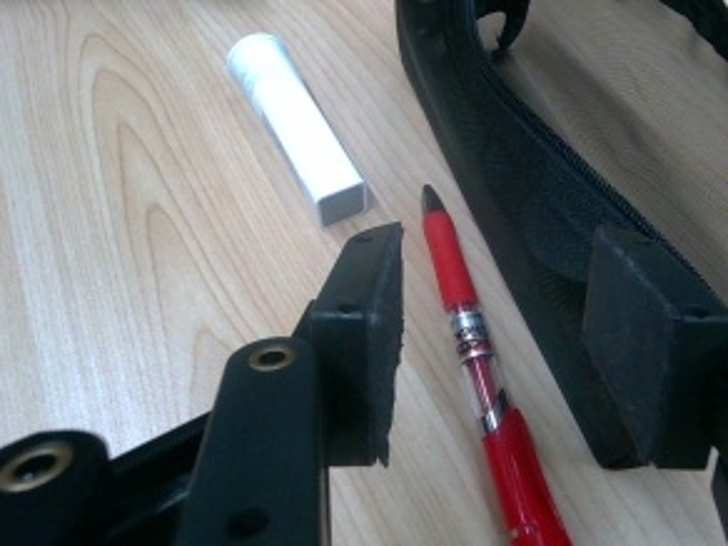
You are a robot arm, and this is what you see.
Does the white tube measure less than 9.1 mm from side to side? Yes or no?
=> no
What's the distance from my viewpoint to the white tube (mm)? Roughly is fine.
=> 204 mm
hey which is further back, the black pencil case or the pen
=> the black pencil case
